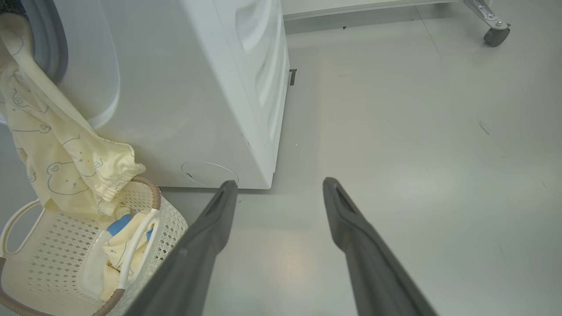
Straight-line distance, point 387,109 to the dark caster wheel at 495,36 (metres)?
Going straight from point 387,109 to the dark caster wheel at 495,36 covers 0.411 metres.

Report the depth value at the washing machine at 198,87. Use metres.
The washing machine at 198,87 appears at a camera distance of 0.230 metres.

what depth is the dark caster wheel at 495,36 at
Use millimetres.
The estimated depth of the dark caster wheel at 495,36 from the camera is 583 millimetres.

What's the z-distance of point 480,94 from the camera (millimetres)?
The range from the camera to point 480,94 is 519 millimetres.

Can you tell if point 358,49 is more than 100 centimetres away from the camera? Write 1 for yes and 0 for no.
0

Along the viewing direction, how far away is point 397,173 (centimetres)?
From the viewpoint of this photo, point 397,173 is 44.4 centimetres away.

